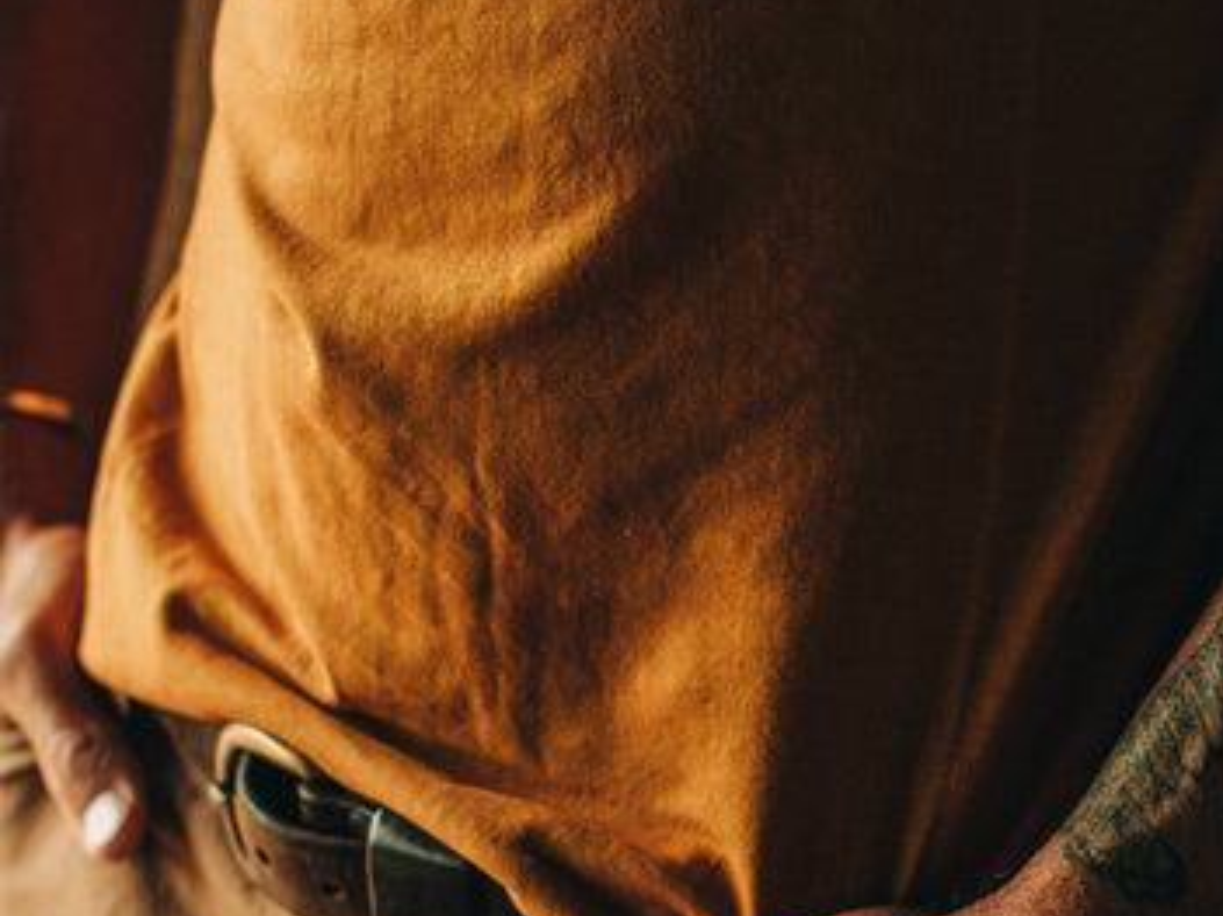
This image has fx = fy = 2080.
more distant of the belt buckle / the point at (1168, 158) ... belt buckle
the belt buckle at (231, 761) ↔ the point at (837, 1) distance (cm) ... 34.5
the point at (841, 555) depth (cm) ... 60.3
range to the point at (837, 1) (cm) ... 57.4
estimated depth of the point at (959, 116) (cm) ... 57.8
